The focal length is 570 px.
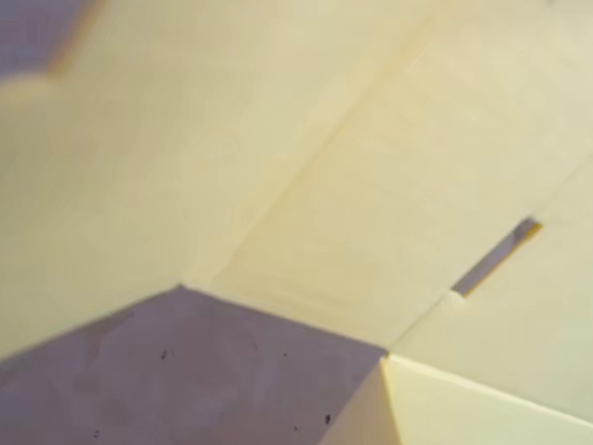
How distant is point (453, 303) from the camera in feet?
0.327

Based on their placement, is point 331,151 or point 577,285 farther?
point 577,285

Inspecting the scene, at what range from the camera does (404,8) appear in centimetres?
6.3

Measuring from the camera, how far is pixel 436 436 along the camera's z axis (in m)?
0.117

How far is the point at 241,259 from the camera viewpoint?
83mm

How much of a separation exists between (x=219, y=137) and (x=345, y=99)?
0.016 meters

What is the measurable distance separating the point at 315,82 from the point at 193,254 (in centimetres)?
2.7

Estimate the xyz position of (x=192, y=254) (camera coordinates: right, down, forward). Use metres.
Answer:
(-0.013, 0.004, 0.078)

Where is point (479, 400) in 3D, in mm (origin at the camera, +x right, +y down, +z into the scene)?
(39, 35, 118)

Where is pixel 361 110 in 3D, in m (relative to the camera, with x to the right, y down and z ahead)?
(0.009, -0.013, 0.071)

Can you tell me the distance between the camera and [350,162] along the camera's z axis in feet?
0.251

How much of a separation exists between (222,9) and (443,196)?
43 millimetres

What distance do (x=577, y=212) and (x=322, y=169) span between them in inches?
1.81

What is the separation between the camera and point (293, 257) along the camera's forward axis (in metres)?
0.086

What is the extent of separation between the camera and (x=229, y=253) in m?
0.081

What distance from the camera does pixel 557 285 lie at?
102 mm

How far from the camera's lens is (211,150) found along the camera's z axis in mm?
67

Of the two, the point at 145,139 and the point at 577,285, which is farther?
the point at 577,285
